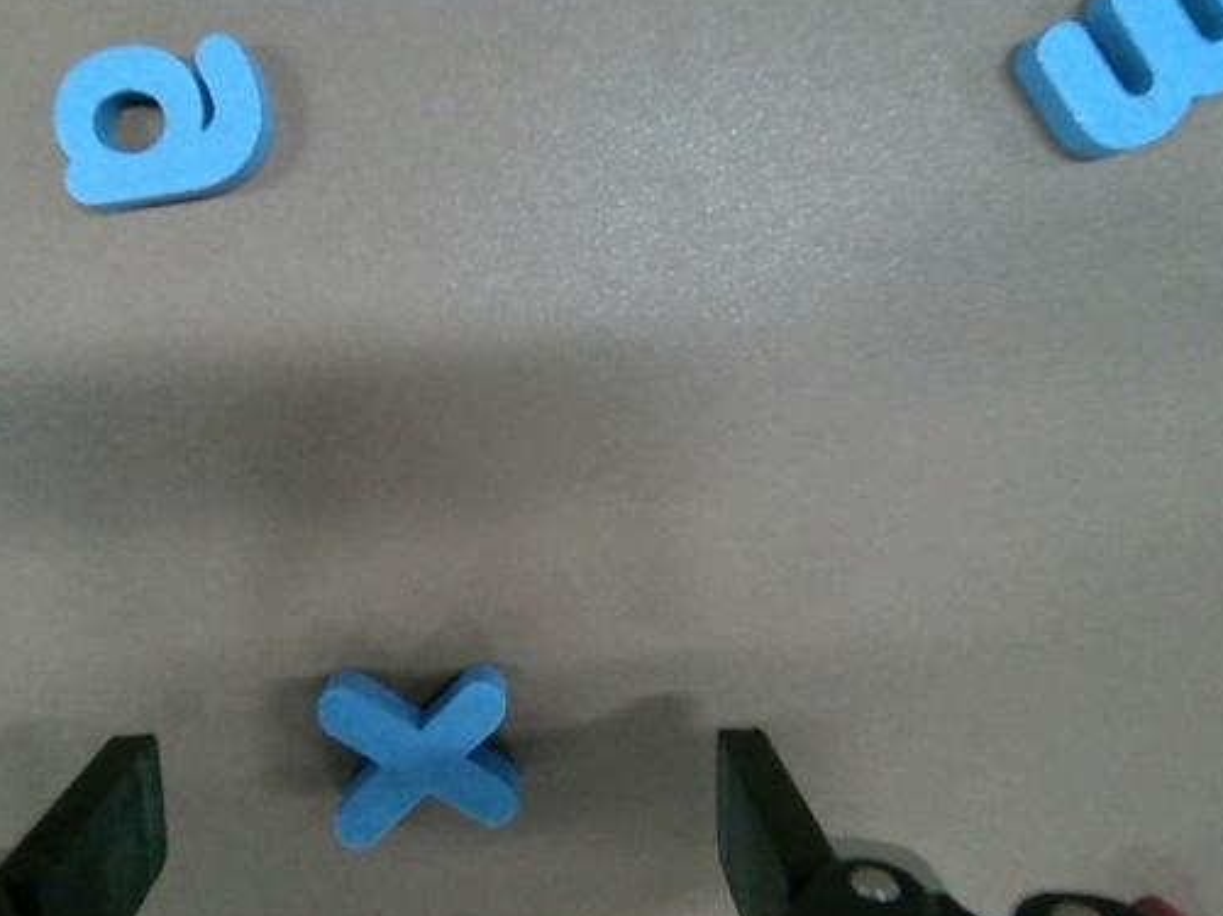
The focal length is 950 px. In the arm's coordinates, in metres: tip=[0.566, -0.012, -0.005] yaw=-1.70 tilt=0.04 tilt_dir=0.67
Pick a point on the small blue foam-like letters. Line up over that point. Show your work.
Small blue foam-like letters: at (421, 753)
Spot straight below the gripper: (440, 748)
Gap right in the image ≈ -0.002 m
Gap up in the image ≈ 0.003 m
Image right, in the arm's axes = (cos(yaw), sin(yaw)) = (cos(-1.70), sin(-1.70)) = (-0.129, -0.992)
Image up, in the arm's axes = (-sin(yaw), cos(yaw)) = (0.992, -0.129)
Move = gap right × image right + gap up × image up = -0.002 × (-0.129, -0.992) + 0.003 × (0.992, -0.129) = (0.003, 0.002) m
New position = tip + move = (0.566, -0.012) + (0.003, 0.002) = (0.569, -0.010) m
Length of the move = √(0.003² + 0.002²) = 0.004 m
Lined up to begin with (within 0.02 m)? 0.004 < 0.02, so yes
